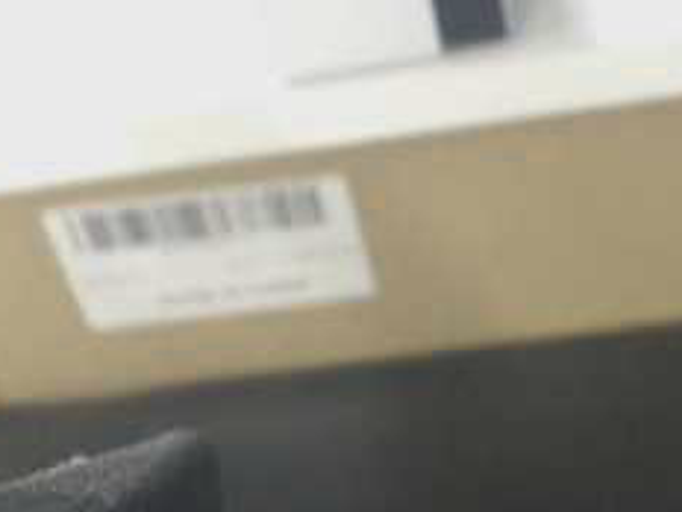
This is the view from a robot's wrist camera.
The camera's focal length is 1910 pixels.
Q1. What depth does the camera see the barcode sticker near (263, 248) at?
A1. 0.433 meters

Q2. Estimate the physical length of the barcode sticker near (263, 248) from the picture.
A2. 0.068 meters

